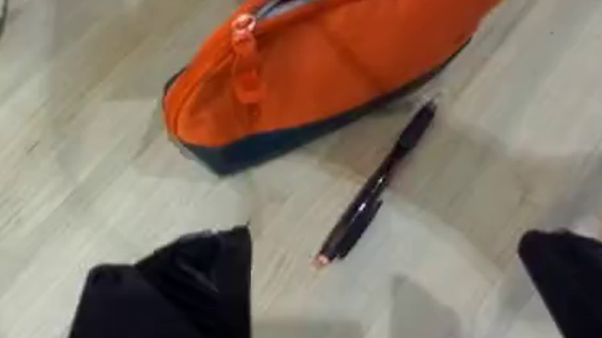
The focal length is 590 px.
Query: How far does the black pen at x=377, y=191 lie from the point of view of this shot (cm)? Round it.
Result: 39 cm.
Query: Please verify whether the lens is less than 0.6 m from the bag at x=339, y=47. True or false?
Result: True.
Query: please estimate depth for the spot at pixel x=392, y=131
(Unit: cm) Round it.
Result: 41 cm.
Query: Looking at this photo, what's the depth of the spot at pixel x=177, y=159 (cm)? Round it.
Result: 38 cm.
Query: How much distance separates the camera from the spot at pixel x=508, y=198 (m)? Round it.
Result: 0.41 m.
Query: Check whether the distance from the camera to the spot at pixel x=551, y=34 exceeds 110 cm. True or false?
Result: False.
